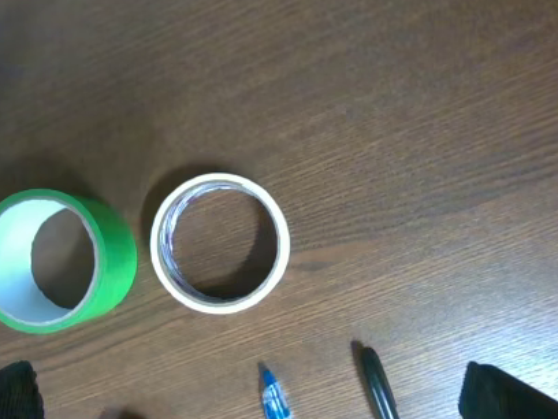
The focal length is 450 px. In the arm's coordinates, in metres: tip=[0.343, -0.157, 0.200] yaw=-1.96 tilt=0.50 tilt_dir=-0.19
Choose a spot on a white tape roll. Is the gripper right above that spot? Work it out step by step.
White tape roll: pixel (211, 182)
Spot straight below the gripper: (288, 293)
Gap right in the image ≈ -0.050 m
Gap up in the image ≈ 0.072 m
Image right, in the arm's axes = (cos(yaw), sin(yaw)) = (cos(-1.96), sin(-1.96)) = (-0.379, -0.925)
Image up, in the arm's axes = (-sin(yaw), cos(yaw)) = (0.925, -0.379)
Move = gap right × image right + gap up × image up = -0.050 × (-0.379, -0.925) + 0.072 × (0.925, -0.379) = (0.086, 0.019) m
Goal = tip + move = (0.343, -0.157) + (0.086, 0.019) = (0.429, -0.138) m
Length of the move = √(0.086² + 0.019²) = 0.088 m
Lined up (within 0.02 m)? 0.088 ≥ 0.02, so no
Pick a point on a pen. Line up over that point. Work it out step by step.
Pen: pixel (372, 369)
Spot straight below the gripper: (288, 293)
Gap right in the image ≈ 0.054 m
Gap up in the image ≈ -0.048 m
Image right, in the arm's axes = (cos(yaw), sin(yaw)) = (cos(-1.96), sin(-1.96)) = (-0.379, -0.925)
Image up, in the arm's axes = (-sin(yaw), cos(yaw)) = (0.925, -0.379)
Move = gap right × image right + gap up × image up = 0.054 × (-0.379, -0.925) + (-0.048) × (0.925, -0.379) = (-0.065, -0.032) m
Goal = tip + move = (0.343, -0.157) + (-0.065, -0.032) = (0.278, -0.189) m
Length of the move = √((-0.065)² + (-0.032)²) = 0.072 m
Already lined up (within 0.02 m)? 0.072 ≥ 0.02, so no
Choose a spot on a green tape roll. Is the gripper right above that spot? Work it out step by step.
Green tape roll: pixel (22, 307)
Spot straight below the gripper: (288, 293)
Gap right in the image ≈ -0.174 m
Gap up in the image ≈ -0.010 m
Image right, in the arm's axes = (cos(yaw), sin(yaw)) = (cos(-1.96), sin(-1.96)) = (-0.379, -0.925)
Image up, in the arm's axes = (-sin(yaw), cos(yaw)) = (0.925, -0.379)
Move = gap right × image right + gap up × image up = -0.174 × (-0.379, -0.925) + (-0.010) × (0.925, -0.379) = (0.057, 0.165) m
Goal = tip + move = (0.343, -0.157) + (0.057, 0.165) = (0.400, 0.008) m
Length of the move = √(0.057² + 0.165²) = 0.175 m
Lined up (within 0.02 m)? 0.175 ≥ 0.02, so no
